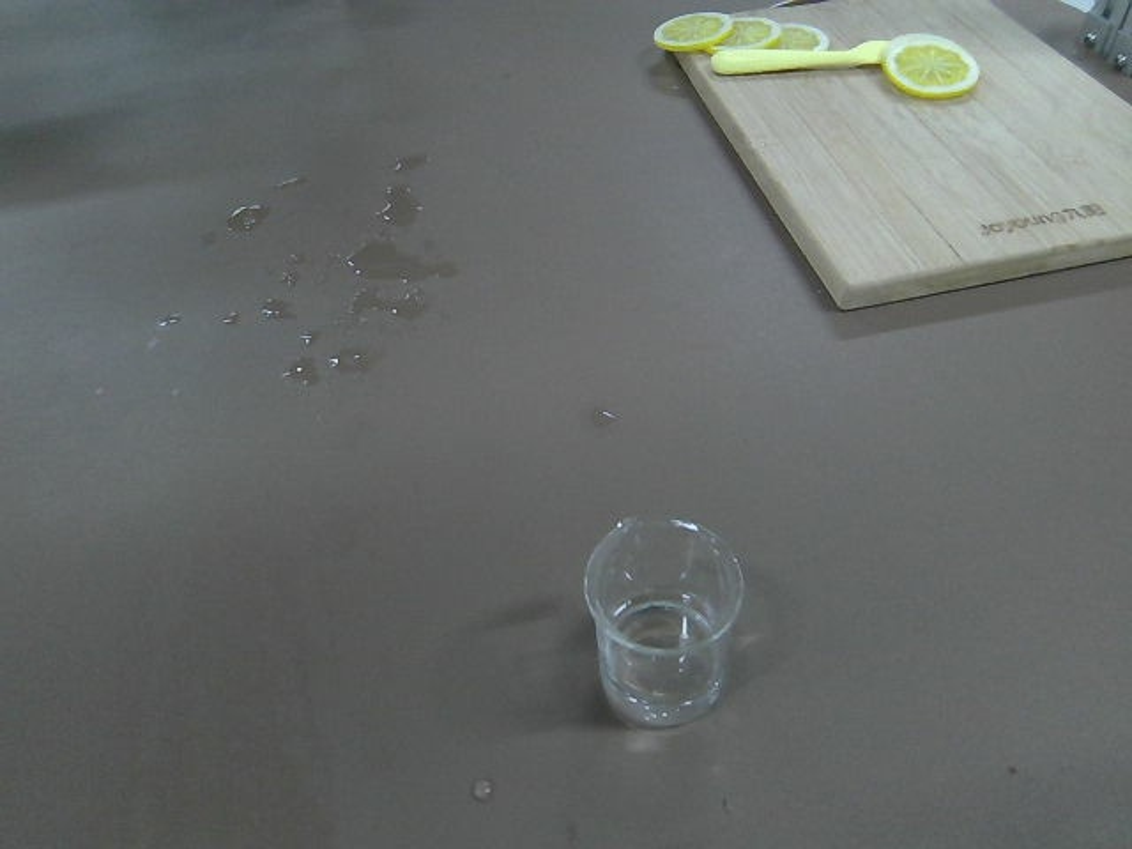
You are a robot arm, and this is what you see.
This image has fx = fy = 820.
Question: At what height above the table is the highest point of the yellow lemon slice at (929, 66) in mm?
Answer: 33 mm

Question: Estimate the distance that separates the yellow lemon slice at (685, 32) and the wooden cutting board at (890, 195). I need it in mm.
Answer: 233 mm

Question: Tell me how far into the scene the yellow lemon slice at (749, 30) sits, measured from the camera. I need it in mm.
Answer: 591 mm

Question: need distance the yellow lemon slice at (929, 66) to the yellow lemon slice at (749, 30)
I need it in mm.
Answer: 130 mm

